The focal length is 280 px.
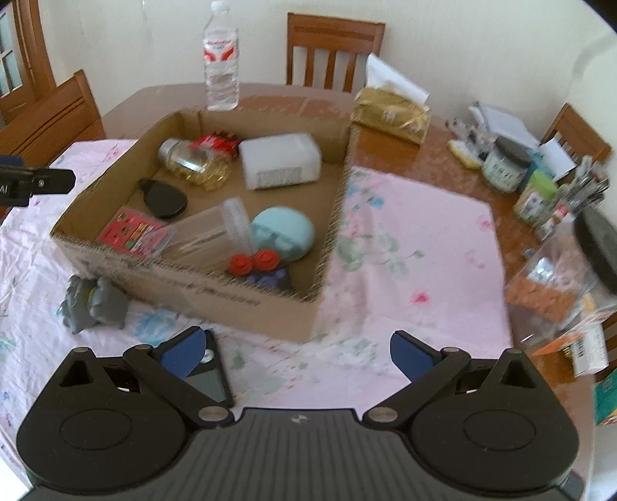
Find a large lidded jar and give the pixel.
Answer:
[559,278]

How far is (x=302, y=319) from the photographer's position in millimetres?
183

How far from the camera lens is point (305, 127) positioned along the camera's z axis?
0.321 meters

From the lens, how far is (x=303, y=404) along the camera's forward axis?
0.654 ft

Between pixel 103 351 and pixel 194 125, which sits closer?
pixel 103 351

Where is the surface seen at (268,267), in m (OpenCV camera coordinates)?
(-0.023, 0.002, 0.219)

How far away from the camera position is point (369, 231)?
30.2 centimetres

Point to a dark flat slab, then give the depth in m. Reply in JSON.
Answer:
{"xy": [212, 380], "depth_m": 0.200}

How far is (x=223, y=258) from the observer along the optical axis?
0.761 ft

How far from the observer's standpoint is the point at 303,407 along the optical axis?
198 mm

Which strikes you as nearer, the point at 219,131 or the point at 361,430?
the point at 361,430

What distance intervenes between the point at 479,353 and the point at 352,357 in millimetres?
127

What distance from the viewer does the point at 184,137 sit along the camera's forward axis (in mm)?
359

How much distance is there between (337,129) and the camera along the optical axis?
0.315 metres

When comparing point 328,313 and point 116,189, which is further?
point 116,189

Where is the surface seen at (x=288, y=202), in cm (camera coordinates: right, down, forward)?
(-1.1, -6.7, 30.4)

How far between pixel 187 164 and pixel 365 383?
286mm

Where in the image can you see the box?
[336,200]

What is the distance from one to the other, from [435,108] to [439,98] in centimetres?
5.6

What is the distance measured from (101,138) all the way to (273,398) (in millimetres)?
561
